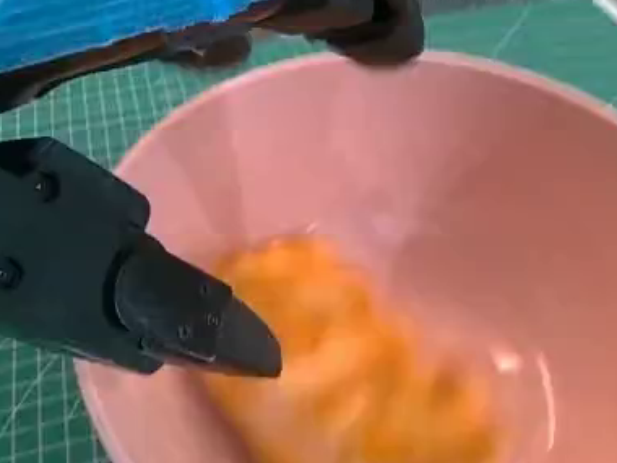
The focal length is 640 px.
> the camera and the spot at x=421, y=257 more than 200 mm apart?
Yes.
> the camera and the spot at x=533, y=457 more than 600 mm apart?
No.
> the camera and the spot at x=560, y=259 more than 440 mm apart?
No.
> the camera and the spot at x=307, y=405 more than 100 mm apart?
Yes.
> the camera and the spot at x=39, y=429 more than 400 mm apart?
No.
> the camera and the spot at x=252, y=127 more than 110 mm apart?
Yes.
